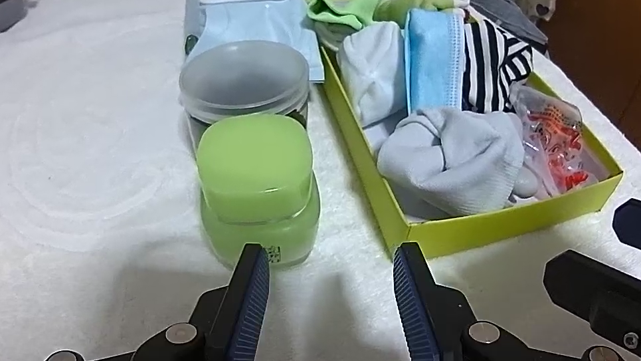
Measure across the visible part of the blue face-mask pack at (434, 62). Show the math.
Actual span ~ 3.5 cm
Edges: (404, 61), (463, 63)
Span in the image = sqrt((463 - 404)**2 + (63 - 61)**2) = 59 px
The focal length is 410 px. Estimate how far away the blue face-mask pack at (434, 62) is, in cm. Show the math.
Depth = focal length * actual span / span in the image = 410 * 3.5 / 59 = 24.3 cm
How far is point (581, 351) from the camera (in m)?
0.154
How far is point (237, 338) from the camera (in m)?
0.081
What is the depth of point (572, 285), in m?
0.103
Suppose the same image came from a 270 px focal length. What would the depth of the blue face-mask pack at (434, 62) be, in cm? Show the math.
Depth = focal length * actual span / span in the image = 270 * 3.5 / 59 = 16.0 cm
